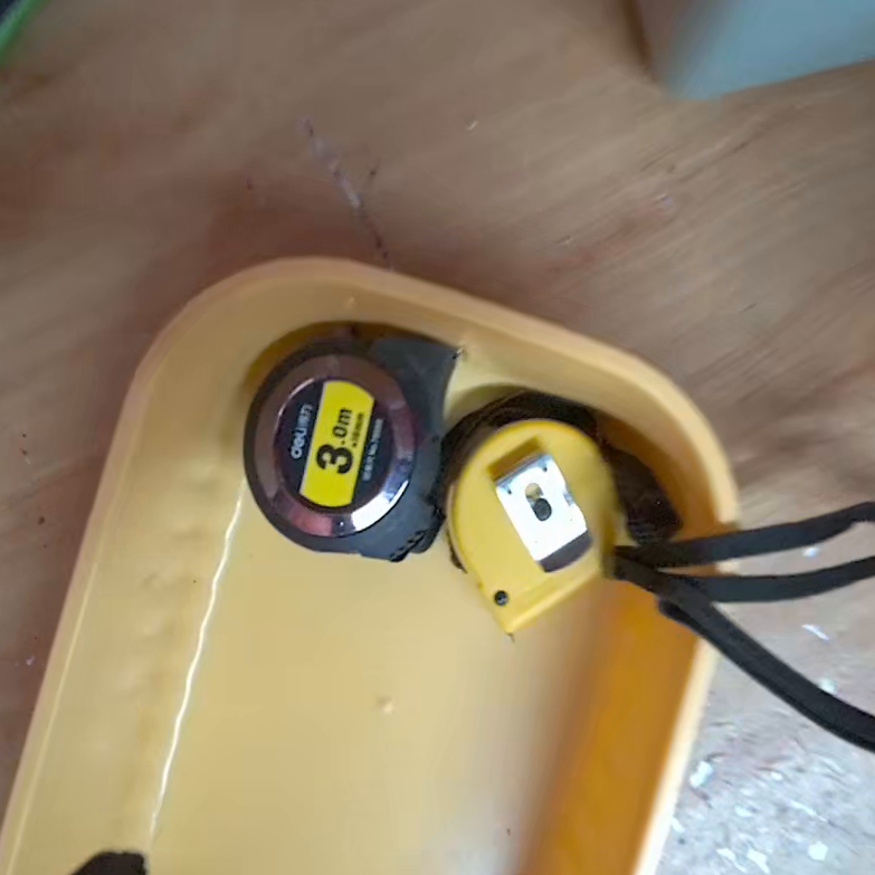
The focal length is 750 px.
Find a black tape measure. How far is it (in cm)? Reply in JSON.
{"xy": [348, 406], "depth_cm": 22.5}
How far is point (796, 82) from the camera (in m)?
0.270
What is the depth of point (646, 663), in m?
0.239
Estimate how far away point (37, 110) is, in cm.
25.7
